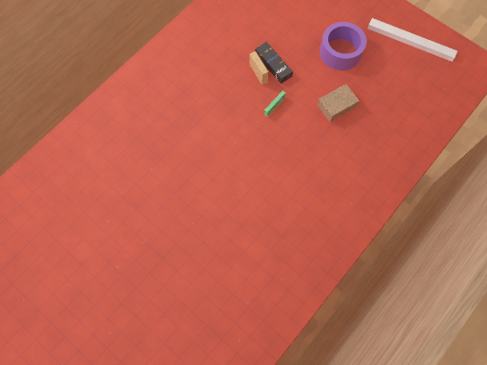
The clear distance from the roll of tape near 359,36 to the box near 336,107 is 0.055 metres.
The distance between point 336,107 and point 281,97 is 0.125 metres.
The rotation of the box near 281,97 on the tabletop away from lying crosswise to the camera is 50°.
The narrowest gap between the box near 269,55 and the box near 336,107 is 0.093 metres.
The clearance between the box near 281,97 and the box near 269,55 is 0.031 metres.
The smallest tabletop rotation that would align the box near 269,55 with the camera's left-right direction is 54°.
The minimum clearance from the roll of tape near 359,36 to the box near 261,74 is 0.144 metres.
